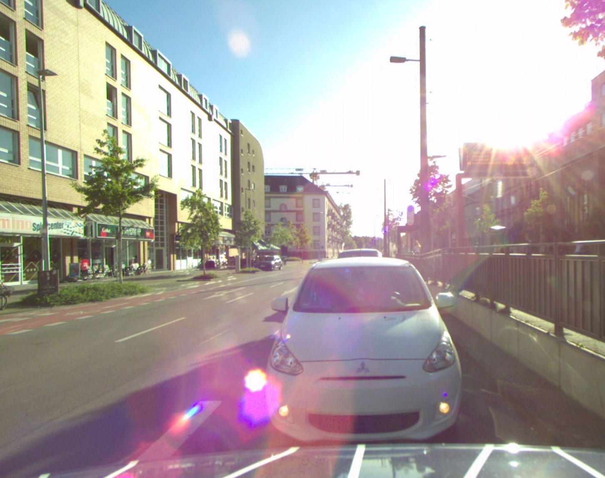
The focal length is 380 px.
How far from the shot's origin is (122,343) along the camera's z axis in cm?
829

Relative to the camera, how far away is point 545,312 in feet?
12.3

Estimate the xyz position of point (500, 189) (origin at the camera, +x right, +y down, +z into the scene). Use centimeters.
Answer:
(3951, -972, 6980)

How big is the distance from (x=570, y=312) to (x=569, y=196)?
55.6 metres

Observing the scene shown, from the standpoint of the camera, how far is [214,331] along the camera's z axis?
351 inches

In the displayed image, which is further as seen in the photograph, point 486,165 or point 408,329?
point 486,165

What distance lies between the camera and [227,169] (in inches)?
2024

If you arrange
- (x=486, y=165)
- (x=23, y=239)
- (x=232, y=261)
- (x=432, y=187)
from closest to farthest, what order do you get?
(x=486, y=165)
(x=432, y=187)
(x=23, y=239)
(x=232, y=261)

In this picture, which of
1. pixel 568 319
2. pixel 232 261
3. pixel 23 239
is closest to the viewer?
pixel 568 319

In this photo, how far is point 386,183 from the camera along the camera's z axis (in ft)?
142

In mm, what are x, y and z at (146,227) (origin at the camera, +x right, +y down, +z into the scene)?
(-11700, -803, 32026)

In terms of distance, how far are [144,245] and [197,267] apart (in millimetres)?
9948

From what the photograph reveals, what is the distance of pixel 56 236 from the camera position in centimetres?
2336

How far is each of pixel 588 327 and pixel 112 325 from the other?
1074 cm

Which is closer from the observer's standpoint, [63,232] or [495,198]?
[63,232]

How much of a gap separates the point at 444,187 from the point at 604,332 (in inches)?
611

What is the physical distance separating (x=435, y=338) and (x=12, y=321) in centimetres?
1358

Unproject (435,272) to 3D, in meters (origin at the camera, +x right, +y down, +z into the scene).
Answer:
(3.77, 0.92, 10.04)

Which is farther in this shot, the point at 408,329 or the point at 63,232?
the point at 63,232

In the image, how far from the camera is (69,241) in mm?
25944

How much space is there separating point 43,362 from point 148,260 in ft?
92.6

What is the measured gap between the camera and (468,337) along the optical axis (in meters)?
6.09

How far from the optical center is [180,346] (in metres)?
7.72
